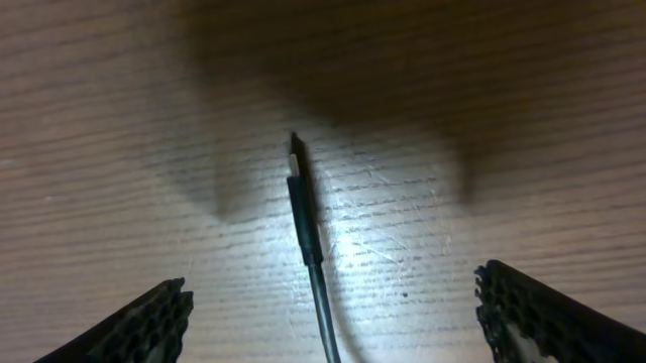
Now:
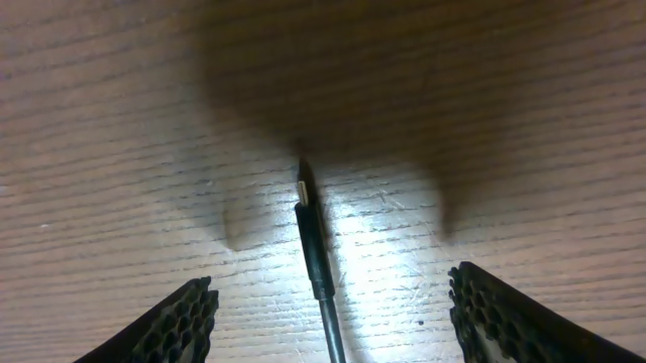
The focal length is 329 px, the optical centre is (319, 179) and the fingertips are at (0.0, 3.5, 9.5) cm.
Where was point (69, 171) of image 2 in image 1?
[73, 146]
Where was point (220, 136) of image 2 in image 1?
[217, 113]
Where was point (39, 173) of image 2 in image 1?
[45, 147]
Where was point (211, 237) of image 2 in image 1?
[207, 210]
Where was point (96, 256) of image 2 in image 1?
[97, 228]
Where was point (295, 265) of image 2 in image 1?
[287, 238]
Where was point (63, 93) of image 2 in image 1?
[71, 69]
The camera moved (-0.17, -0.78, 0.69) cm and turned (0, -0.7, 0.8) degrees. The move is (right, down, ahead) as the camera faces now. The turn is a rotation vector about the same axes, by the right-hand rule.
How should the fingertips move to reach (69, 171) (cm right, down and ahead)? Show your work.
In image 1: (73, 146)
Lens distortion: small
Corrected for the turn = (73, 146) rotated by (0, 0.7, -0.8) degrees = (79, 150)
Disparity in y = 150 − 171 = -21 px
Pixels from centre = 150 − 179 = -29 px
Depth = (focal length × move down − pixels from centre × move ahead) ÷ disparity = (329 × (-0.78) − (-29) × 0.69) ÷ (-21) = (-256.62 − (-20.01)) ÷ (-21) = -236.61 ÷ (-21) = 11.3 cm
Right of the camera = (x − centre x) × depth ÷ focal length = (69 − 319) × 11.3 ÷ 329 = -8.6 cm
Down from the camera = (y − centre y) × depth ÷ focal length = (171 − 179) × 11.3 ÷ 329 = -0.3 cm
Offset = (right, down, depth) − fingertips = (-8.6, -0.3, 11.3) − (0.0, 3.5, 9.5) = (-8.6, -3.8, 1.8) cm
Would closing now pinch that exact spot? no
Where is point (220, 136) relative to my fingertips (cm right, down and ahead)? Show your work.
In image 1: (217, 113)
Lens distortion: small
Corrected for the turn = (217, 113) rotated by (0, 0.7, -0.8) degrees = (220, 115)
Disparity in y = 115 − 136 = -21 px
Pixels from centre = 115 − 179 = -64 px
Depth = (focal length × move down − pixels from centre × move ahead) ÷ disparity = (329 × (-0.78) − (-64) × 0.69) ÷ (-21) = (-256.62 − (-44.16)) ÷ (-21) = -212.46 ÷ (-21) = 10.1 cm
Right of the camera = (x − centre x) × depth ÷ focal length = (220 − 319) × 10.1 ÷ 329 = -3.0 cm
Down from the camera = (y − centre y) × depth ÷ focal length = (136 − 179) × 10.1 ÷ 329 = -1.3 cm
Offset = (right, down, depth) − fingertips = (-3.0, -1.3, 10.1) − (0.0, 3.5, 9.5) = (-3.0, -4.8, 0.6) cm
Would closing now pinch that exact spot? no
